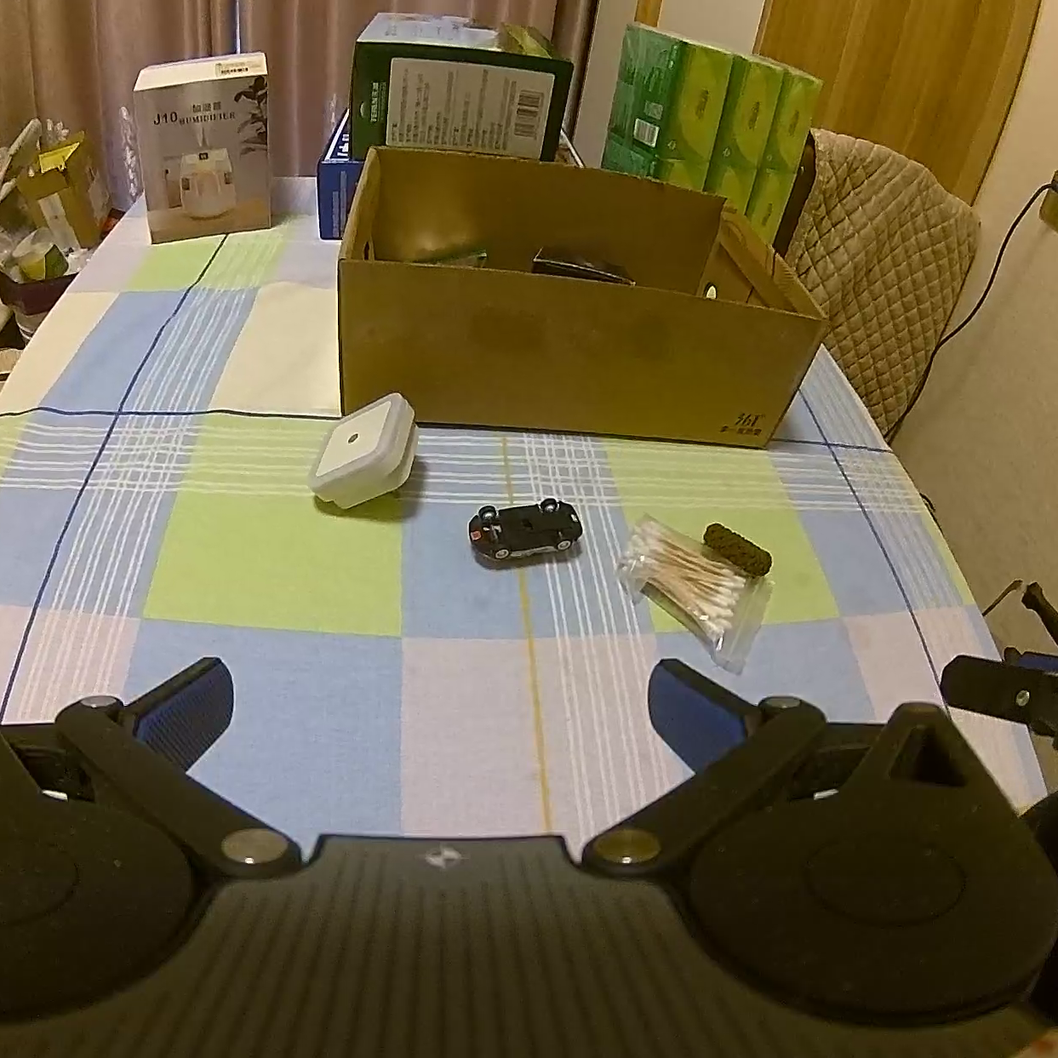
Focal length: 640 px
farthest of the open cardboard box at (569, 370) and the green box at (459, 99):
The green box.
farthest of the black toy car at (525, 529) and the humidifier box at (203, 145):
The humidifier box.
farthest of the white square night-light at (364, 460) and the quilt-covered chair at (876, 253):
The quilt-covered chair.
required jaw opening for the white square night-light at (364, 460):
7.3 centimetres.
